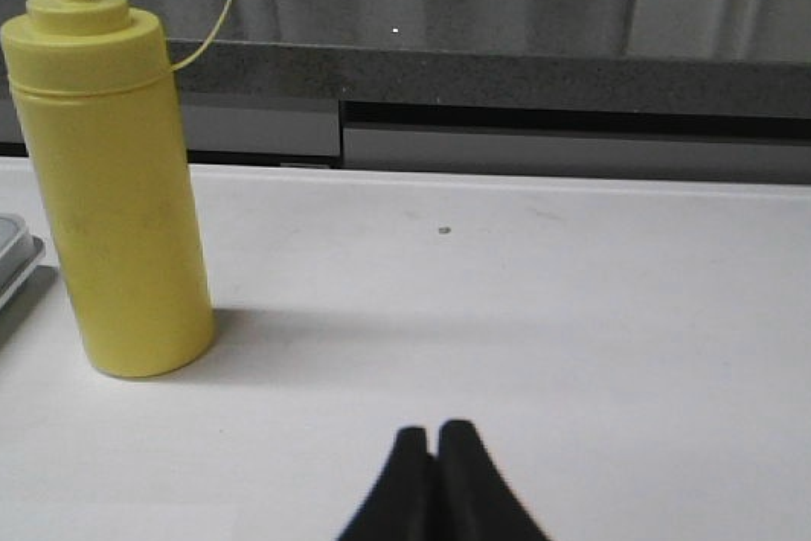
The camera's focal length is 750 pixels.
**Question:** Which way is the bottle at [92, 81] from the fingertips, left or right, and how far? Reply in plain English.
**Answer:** 13.4 cm to the left, approximately.

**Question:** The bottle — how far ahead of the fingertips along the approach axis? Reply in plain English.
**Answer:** Close to 19.5 cm.

